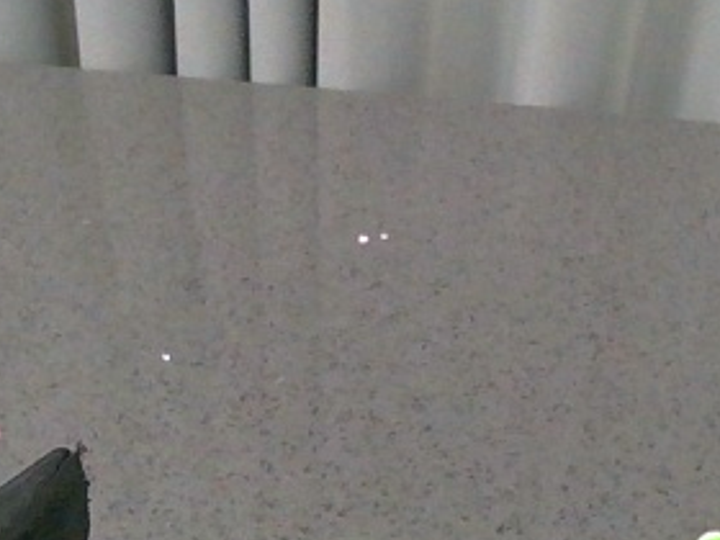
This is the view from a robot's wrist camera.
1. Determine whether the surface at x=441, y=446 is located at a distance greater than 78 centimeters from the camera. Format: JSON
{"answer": false}
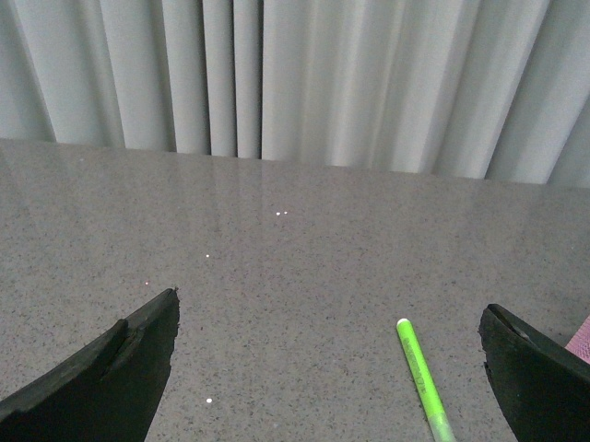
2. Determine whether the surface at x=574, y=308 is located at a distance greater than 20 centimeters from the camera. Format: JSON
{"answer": true}
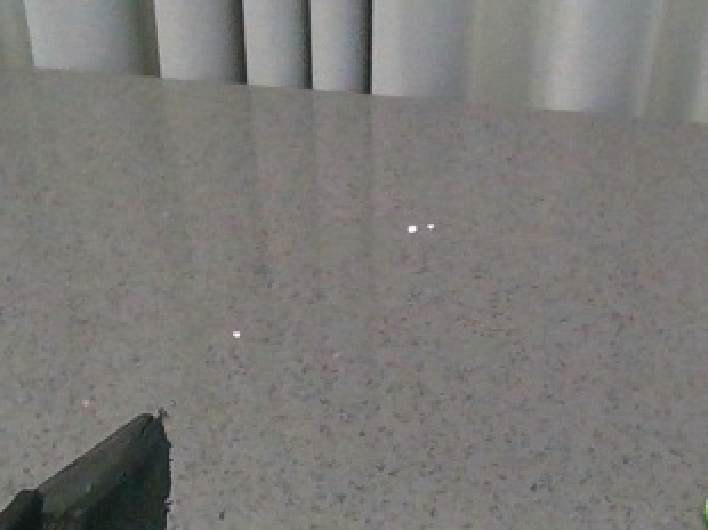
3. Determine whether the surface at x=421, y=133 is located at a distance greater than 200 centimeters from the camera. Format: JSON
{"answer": false}
